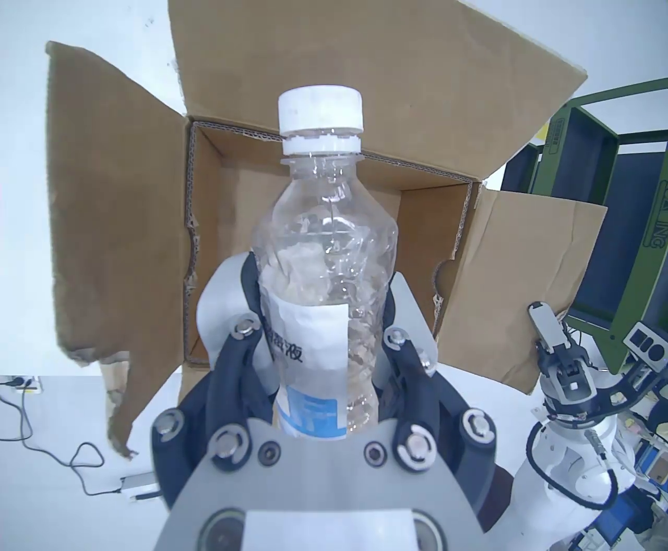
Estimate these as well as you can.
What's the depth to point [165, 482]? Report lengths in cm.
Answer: 5.8
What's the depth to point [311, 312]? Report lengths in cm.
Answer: 9.4
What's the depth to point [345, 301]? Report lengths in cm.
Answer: 9.4
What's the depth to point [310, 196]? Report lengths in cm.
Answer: 9.2
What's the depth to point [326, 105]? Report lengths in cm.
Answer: 8.4
